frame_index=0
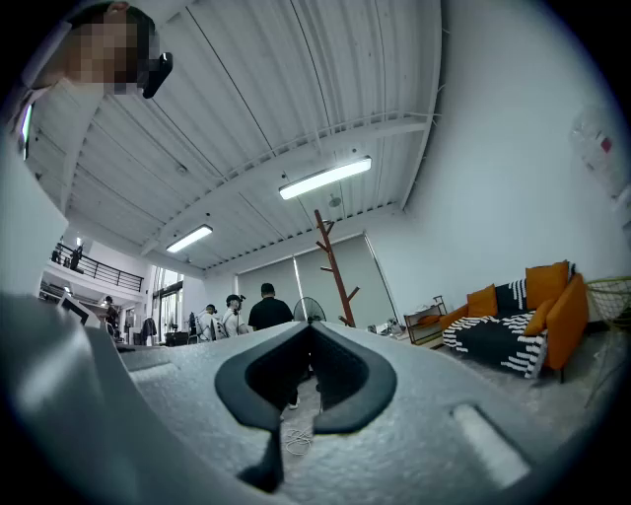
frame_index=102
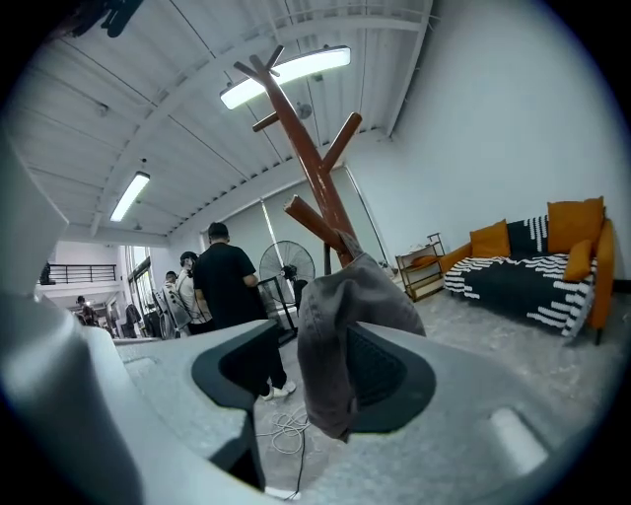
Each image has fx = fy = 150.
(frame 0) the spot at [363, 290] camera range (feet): 9.5
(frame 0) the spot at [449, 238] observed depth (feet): 6.3
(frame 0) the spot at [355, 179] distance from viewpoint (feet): 7.4
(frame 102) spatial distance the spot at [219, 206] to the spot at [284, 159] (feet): 5.4
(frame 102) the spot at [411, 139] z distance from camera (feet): 6.0
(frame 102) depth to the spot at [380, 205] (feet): 7.5
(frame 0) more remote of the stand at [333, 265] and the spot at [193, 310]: spot at [193, 310]
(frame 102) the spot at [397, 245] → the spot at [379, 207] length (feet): 2.3
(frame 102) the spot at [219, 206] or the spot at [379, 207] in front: spot at [379, 207]
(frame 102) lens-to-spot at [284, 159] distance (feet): 7.8
